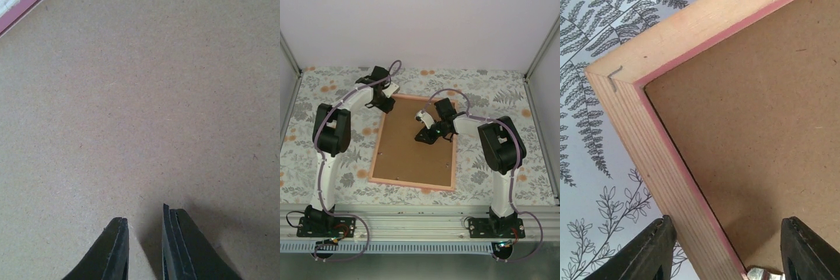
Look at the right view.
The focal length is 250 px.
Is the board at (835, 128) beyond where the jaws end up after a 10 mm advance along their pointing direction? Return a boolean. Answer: True
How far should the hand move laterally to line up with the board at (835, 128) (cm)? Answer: right 4.8
